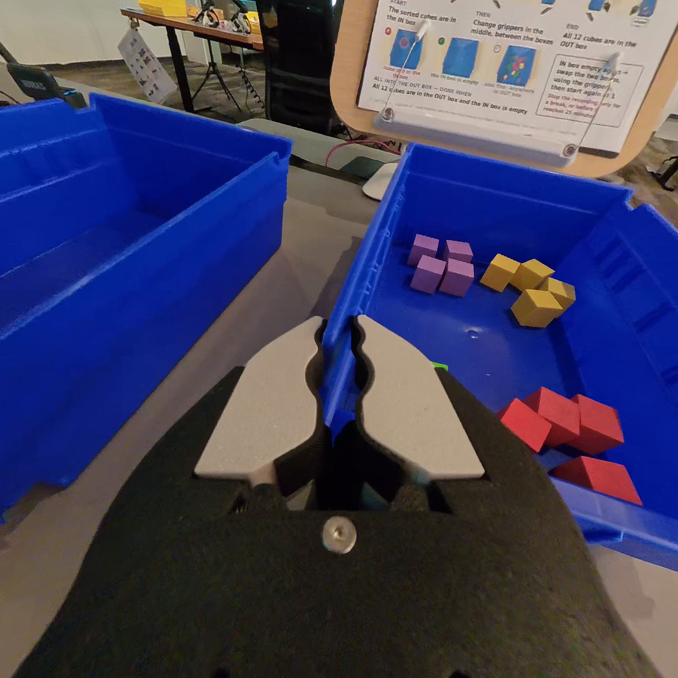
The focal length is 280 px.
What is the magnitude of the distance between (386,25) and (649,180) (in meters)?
4.485

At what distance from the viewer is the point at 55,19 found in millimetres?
3314

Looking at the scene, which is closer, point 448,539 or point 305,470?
point 448,539

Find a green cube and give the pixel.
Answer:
(440, 366)

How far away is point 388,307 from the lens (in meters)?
0.273

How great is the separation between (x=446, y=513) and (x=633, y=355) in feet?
0.783

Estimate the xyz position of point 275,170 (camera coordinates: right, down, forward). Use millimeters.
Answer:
(-52, -140, 236)

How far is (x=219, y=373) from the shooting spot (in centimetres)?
20.9

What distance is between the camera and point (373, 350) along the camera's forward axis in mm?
103

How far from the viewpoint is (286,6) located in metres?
1.440

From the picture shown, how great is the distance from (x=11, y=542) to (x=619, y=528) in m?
0.277

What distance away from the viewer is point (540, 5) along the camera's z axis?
0.278m

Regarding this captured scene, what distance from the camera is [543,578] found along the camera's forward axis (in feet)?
0.149

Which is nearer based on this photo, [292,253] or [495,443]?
[495,443]

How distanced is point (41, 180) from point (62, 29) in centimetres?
563.0

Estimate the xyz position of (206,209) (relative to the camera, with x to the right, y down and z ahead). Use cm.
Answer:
(-7.9, -7.8, 17.0)

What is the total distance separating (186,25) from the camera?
206.9cm

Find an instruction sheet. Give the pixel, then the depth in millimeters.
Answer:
(495, 73), 297 millimeters

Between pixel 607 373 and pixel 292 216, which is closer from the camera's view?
pixel 607 373
